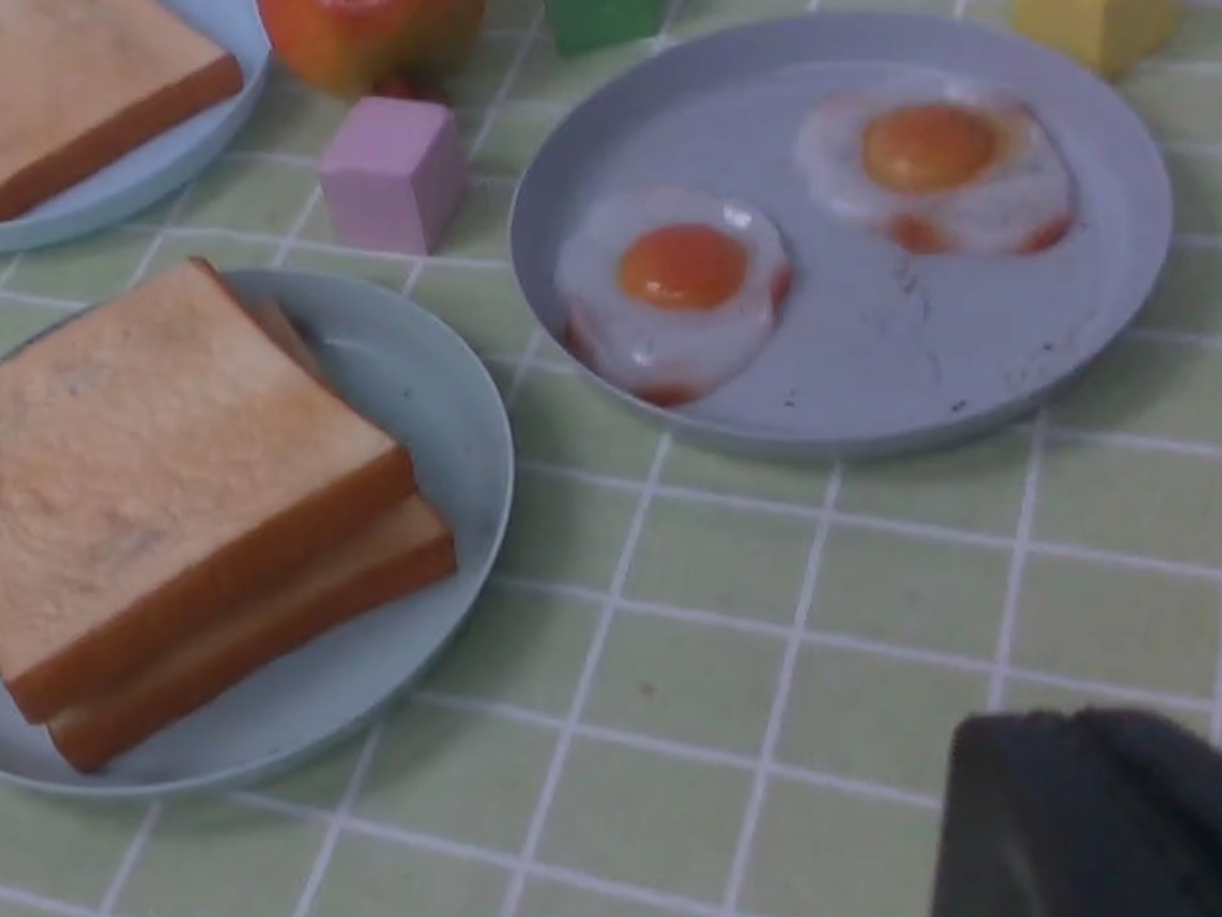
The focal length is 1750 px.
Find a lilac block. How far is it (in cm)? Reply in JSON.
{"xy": [395, 161], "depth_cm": 54.5}
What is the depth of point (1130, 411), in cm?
46.6
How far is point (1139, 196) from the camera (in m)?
0.500
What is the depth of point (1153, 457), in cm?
45.5
